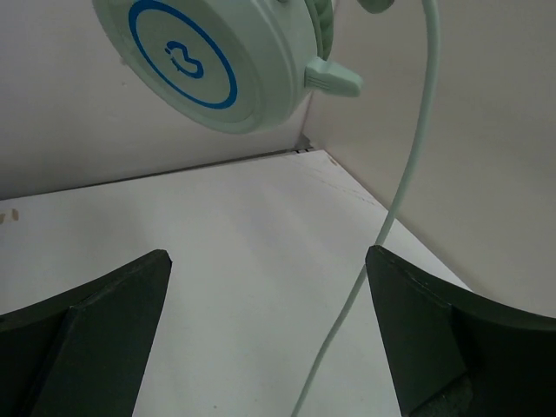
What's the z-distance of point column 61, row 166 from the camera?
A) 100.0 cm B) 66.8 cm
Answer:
B) 66.8 cm
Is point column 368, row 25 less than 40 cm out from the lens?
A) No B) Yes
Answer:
A) No
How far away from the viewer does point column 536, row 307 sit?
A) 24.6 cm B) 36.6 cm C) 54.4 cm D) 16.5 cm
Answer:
C) 54.4 cm
